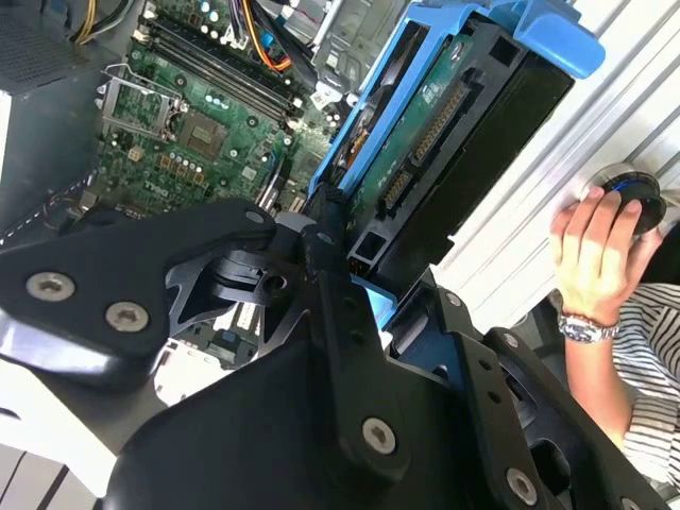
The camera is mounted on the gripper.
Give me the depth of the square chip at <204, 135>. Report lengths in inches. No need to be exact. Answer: 17in
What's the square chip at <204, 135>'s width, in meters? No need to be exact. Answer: 0.04m
